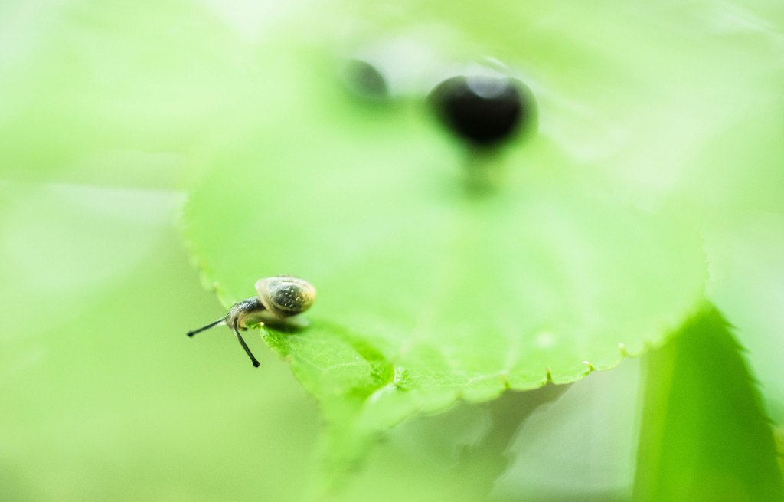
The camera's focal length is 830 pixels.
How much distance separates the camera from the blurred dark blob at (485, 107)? 96 millimeters.
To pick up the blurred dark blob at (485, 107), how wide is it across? 8 millimeters.
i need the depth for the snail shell 69 millimeters.
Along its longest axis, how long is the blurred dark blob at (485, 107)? 13 millimeters.
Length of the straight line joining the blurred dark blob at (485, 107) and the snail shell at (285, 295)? 39 millimeters.
